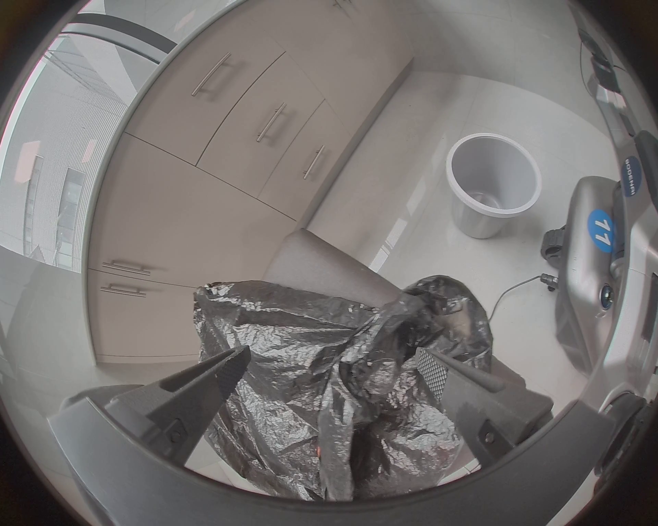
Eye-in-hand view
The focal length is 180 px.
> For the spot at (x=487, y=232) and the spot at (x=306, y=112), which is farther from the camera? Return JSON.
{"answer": "spot at (x=306, y=112)"}
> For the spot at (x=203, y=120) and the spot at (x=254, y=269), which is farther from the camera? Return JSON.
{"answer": "spot at (x=254, y=269)"}
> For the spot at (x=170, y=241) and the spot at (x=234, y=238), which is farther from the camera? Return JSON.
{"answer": "spot at (x=234, y=238)"}
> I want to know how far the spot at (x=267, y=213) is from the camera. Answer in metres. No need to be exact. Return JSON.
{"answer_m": 0.61}
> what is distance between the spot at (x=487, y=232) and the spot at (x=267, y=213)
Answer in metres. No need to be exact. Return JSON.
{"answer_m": 0.71}
